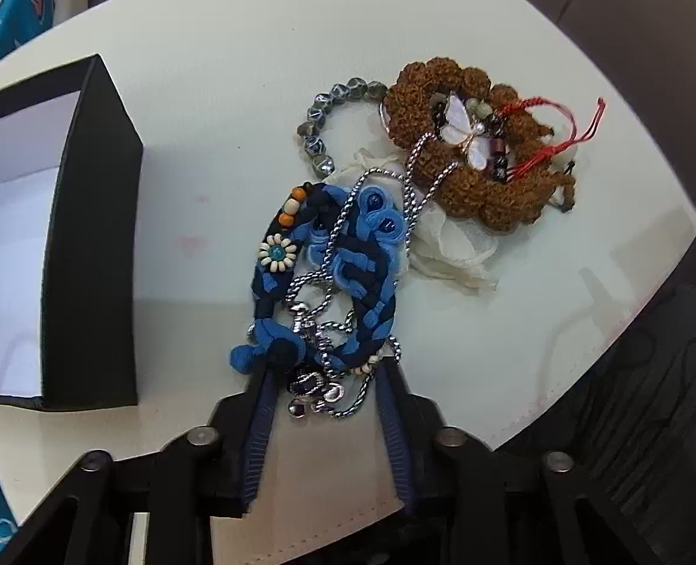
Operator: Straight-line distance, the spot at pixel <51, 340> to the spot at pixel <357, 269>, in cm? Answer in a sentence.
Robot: In the real scene, the spot at pixel <51, 340> and the spot at pixel <357, 269> are separated by 9.7 centimeters, point to point.
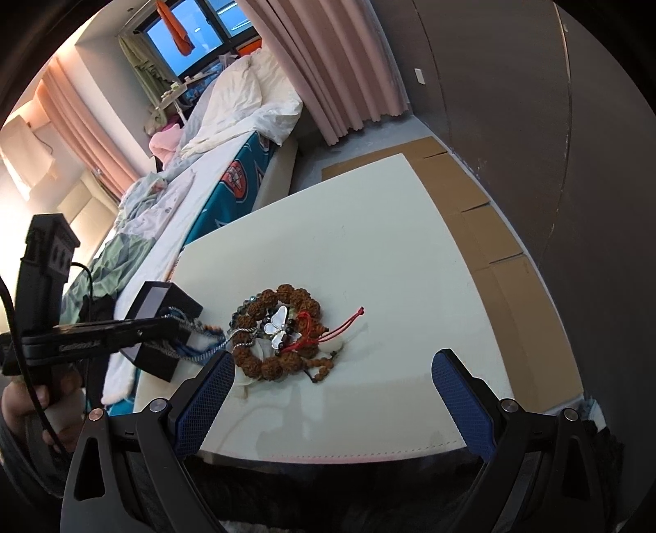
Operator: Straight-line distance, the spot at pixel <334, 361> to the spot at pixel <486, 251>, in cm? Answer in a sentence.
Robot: In the real scene, the spot at pixel <334, 361> and the spot at pixel <486, 251> are separated by 69.9 centimeters, point to point.
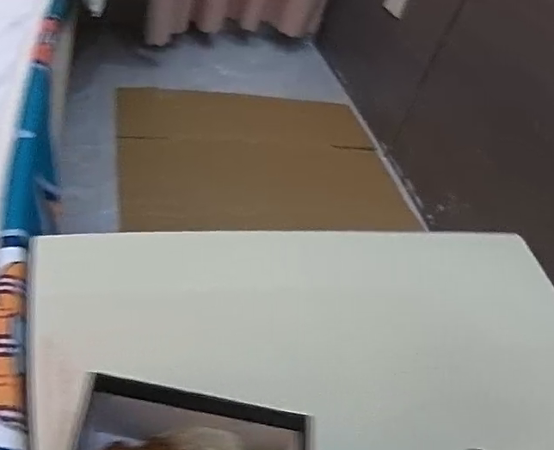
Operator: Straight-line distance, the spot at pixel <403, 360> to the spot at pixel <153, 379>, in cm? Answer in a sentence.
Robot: In the real scene, the spot at pixel <403, 360> and the spot at pixel <153, 379> are separated by 17.1 centimeters, point to point.
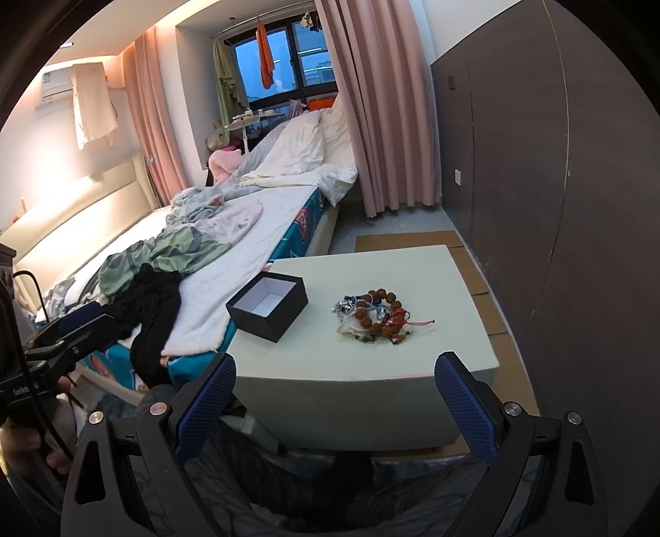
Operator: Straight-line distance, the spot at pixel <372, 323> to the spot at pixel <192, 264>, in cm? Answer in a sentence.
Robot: In the real scene, the spot at pixel <372, 323> and the spot at pixel <192, 264> are separated by 61.4 centimeters, point to point.
